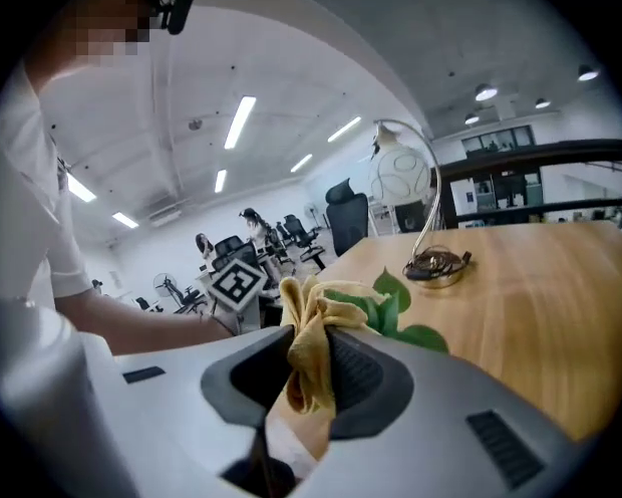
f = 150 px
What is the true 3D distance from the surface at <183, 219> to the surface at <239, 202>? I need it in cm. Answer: 196 cm
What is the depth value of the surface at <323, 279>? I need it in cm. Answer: 61 cm
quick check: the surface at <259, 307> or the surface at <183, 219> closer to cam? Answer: The surface at <259, 307>
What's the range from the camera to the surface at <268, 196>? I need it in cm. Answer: 551 cm
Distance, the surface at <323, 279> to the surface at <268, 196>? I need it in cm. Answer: 561 cm
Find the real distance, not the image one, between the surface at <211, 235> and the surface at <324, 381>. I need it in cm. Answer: 544 cm
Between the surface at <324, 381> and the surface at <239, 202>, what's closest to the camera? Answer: The surface at <324, 381>
